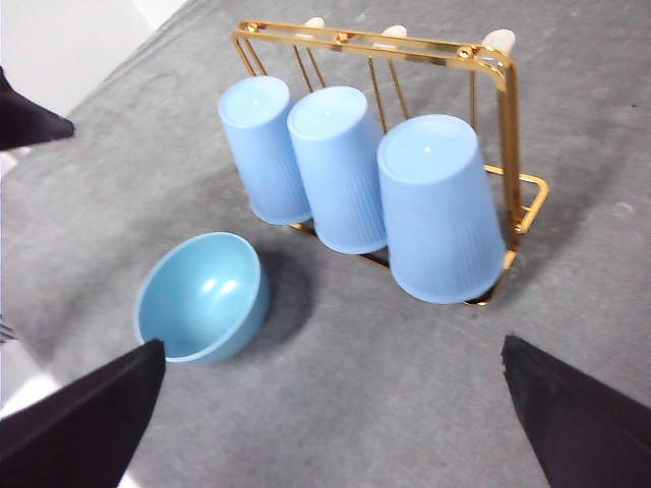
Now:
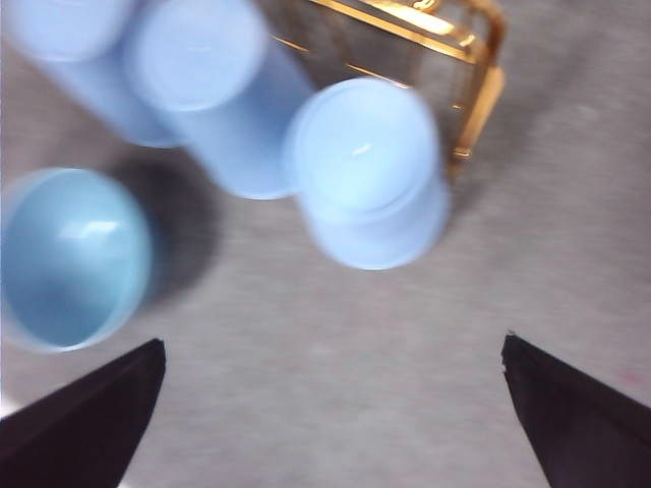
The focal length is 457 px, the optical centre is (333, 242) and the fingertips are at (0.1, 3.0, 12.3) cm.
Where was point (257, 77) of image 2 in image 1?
[358, 127]
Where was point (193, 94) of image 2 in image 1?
[317, 131]
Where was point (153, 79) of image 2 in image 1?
[295, 125]
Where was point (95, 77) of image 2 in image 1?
[258, 143]
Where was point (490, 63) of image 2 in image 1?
[514, 97]
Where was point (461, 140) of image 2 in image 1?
[515, 215]
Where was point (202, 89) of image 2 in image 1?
[323, 129]
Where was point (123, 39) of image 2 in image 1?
[282, 116]
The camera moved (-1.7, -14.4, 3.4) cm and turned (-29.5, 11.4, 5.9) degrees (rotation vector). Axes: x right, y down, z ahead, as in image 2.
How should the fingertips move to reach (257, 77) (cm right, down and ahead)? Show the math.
Match in image 1: (358, 127)
Lens distortion: small
With the camera's turn undone = (358, 127) rotated by (29.5, -11.4, -5.9) degrees = (225, -196)
Parallax in y = -196 - 77 = -273 px
Pixels from centre = -196 - 242 = -438 px
Depth = (focal length · move down - pixels from centre · move ahead) / parallax = (457 · (-14.4) - (-438) · 3.4) / (-273) = (-6580.8 - (-1489.2)) / (-273) = -5091.6 / (-273) = 18.7 cm
Right of the camera = (x - centre x) · depth / focal length = (257 - 333) · 18.7 / 457 = -3.1 cm
Down from the camera = (y - centre y) · depth / focal length = (77 - 242) · 18.7 / 457 = -6.8 cm
Offset = (right, down, depth) - fingertips = (-3.1, -6.8, 18.7) - (0.1, 3.0, 12.3) = (-3.2, -9.8, 6.4) cm
Between the fingers? no
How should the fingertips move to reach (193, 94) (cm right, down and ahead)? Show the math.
Match in image 1: (317, 131)
Lens distortion: small
With the camera's turn undone = (317, 131) rotated by (29.5, -11.4, -5.9) degrees = (169, -189)
Parallax in y = -189 - 94 = -283 px
Pixels from centre = -189 - 242 = -431 px
Depth = (focal length · move down - pixels from centre · move ahead) / parallax = (457 · (-14.4) - (-431) · 3.4) / (-283) = (-6580.8 - (-1465.4)) / (-283) = -5115.4 / (-283) = 18.1 cm
Right of the camera = (x - centre x) · depth / focal length = (193 - 333) · 18.1 / 457 = -5.5 cm
Down from the camera = (y - centre y) · depth / focal length = (94 - 242) · 18.1 / 457 = -5.9 cm
Offset = (right, down, depth) - fingertips = (-5.5, -5.9, 18.1) - (0.1, 3.0, 12.3) = (-5.6, -8.9, 5.8) cm
Between the fingers? no
